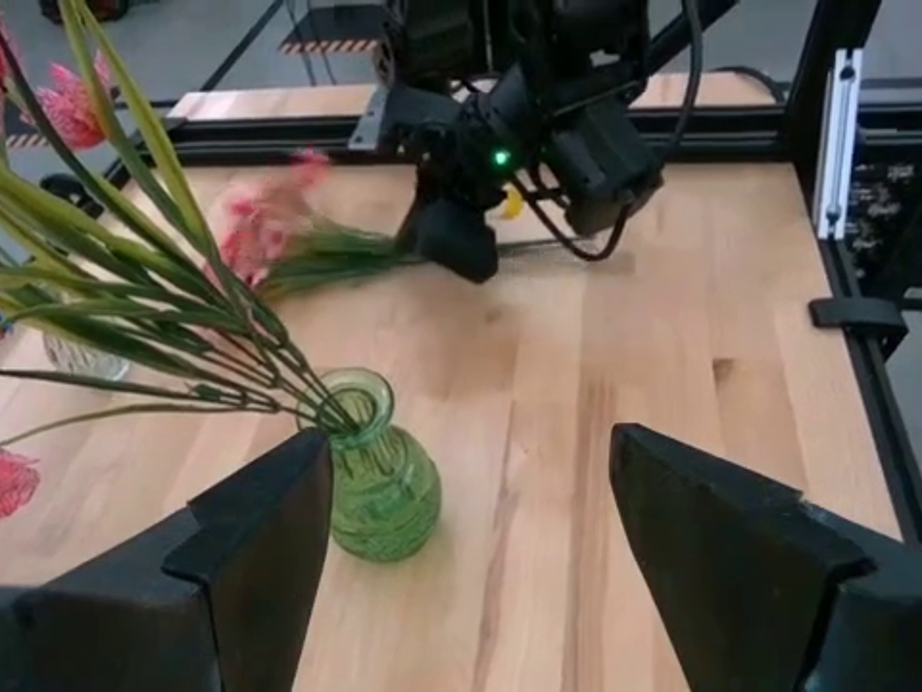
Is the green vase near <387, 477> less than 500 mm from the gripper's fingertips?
yes
